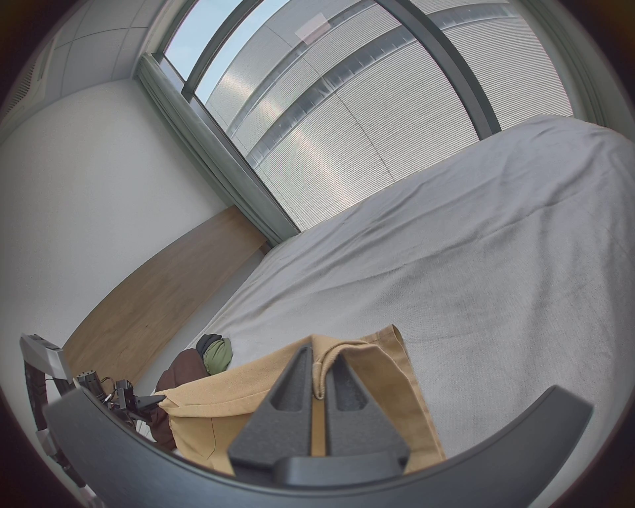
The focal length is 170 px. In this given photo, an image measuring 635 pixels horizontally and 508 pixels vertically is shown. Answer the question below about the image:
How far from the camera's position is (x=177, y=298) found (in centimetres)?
75.2

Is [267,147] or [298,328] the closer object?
[298,328]

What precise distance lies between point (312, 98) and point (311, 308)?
111.7 centimetres

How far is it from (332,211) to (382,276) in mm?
895

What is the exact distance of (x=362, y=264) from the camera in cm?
38.1

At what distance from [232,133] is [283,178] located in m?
0.583

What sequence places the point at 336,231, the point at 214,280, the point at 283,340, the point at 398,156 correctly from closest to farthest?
1. the point at 283,340
2. the point at 336,231
3. the point at 398,156
4. the point at 214,280

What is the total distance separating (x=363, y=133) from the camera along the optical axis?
819mm

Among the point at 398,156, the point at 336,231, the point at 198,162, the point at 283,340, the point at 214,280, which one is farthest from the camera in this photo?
the point at 198,162

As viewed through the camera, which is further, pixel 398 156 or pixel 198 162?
pixel 198 162

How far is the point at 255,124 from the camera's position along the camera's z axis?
980 millimetres

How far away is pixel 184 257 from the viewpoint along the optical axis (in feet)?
2.815

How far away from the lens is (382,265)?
0.331 metres

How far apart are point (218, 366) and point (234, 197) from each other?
113.9 centimetres

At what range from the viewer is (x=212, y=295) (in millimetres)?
910

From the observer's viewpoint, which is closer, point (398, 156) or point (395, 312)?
point (395, 312)

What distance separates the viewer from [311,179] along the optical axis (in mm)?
1067

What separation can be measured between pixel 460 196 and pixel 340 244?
37.2cm

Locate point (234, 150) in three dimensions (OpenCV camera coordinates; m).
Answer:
(-0.628, -0.792, 1.112)

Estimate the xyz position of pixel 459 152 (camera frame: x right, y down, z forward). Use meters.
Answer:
(0.636, -0.453, 0.557)

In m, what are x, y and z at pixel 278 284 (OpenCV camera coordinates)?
(-0.140, 0.109, 0.609)

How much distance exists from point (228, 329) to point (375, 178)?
3.456 feet

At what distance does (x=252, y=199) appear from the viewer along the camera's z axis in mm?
1145
